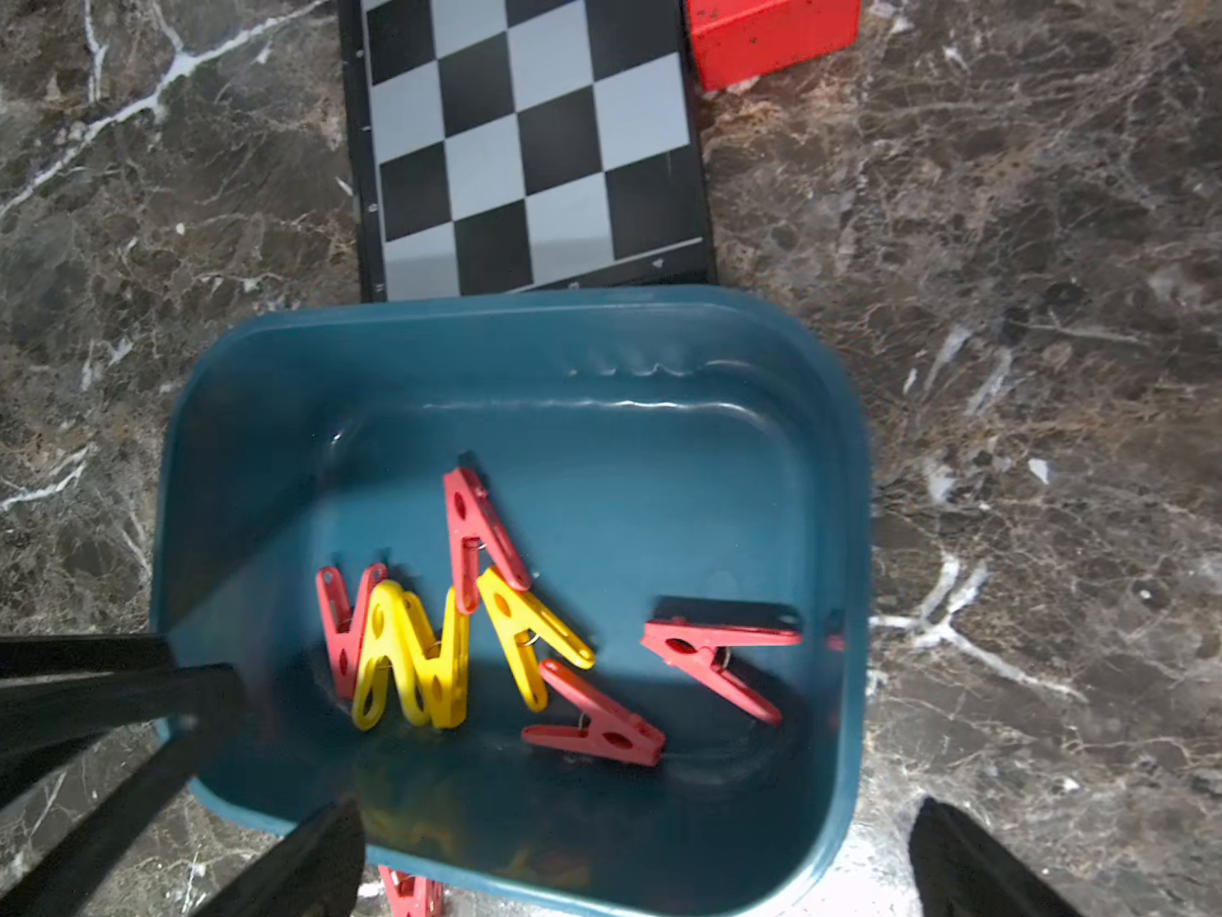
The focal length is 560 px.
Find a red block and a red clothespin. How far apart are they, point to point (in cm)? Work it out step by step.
Red block: pixel (748, 35), depth ≈ 19.9 cm
Red clothespin: pixel (617, 736), depth ≈ 21.4 cm
Gap in the image plane ≈ 24.4 cm
Depth gap = 21.4 − 19.9 = 1.5 cm
Distance = √(gap in the image plane² + depth gap²) = √(24.4² + 1.5²) = 24.4 cm
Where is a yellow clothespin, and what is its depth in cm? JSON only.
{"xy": [518, 612], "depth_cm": 22.1}
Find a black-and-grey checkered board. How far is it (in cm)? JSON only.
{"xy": [529, 180], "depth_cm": 21.1}
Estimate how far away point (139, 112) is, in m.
0.31
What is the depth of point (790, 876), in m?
0.14
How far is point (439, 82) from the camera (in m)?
0.22
